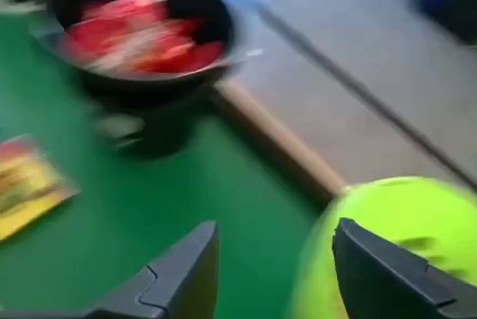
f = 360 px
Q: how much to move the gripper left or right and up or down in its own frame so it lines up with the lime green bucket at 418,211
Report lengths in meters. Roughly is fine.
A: 0.11 meters right, 0.06 meters down.
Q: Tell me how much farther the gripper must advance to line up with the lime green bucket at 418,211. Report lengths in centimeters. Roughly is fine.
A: About 13 centimeters.
